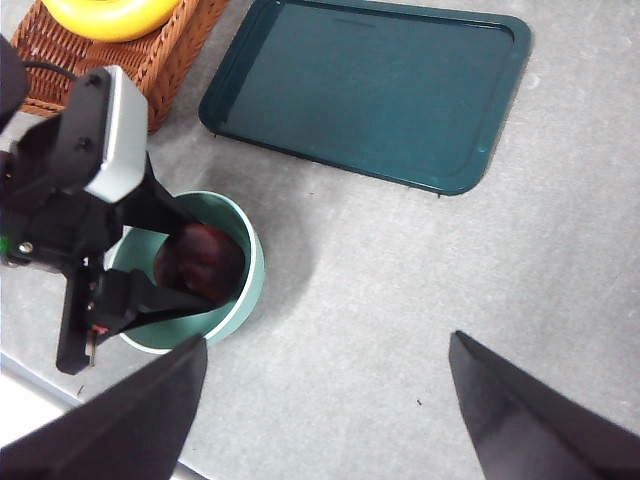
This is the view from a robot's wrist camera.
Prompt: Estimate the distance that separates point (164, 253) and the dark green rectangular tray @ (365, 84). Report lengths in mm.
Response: about 221 millimetres

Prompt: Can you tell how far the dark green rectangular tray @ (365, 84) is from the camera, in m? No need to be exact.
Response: about 0.39 metres

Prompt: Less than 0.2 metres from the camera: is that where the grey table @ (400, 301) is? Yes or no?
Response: no

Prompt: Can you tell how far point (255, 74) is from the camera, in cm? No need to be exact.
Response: about 43 centimetres

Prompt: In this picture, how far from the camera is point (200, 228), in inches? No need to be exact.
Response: about 13 inches

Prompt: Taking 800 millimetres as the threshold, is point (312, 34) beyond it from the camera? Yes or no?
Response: no

